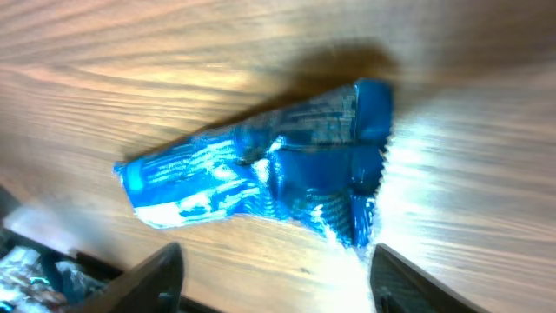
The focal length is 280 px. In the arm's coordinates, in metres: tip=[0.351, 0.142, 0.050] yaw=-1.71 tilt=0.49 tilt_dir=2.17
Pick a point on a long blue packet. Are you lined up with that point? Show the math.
Long blue packet: at (284, 166)
Going straight down, the gripper lands at: (320, 151)
Gap right in the picture ≈ -0.004 m
Gap up in the picture ≈ 0.025 m, ignoring height (the point only appears below the landing spot because of the viewpoint)
Picture right, in the arm's axes = (cos(yaw), sin(yaw)) = (cos(-1.71), sin(-1.71)) = (-0.139, -0.990)
Picture up, in the arm's axes = (-sin(yaw), cos(yaw)) = (0.990, -0.139)
Move = gap right * picture right + gap up * picture up = -0.004 * (-0.139, -0.990) + 0.025 * (0.990, -0.139) = (0.025, 0.000) m
Target = tip + move = (0.351, 0.142) + (0.025, 0.000) = (0.376, 0.142) m
Distance to move = sqrt(0.025^2 + 0.000^2) = 0.025 m
Lined up (within 0.02 m)? 0.025 >= 0.02, so no
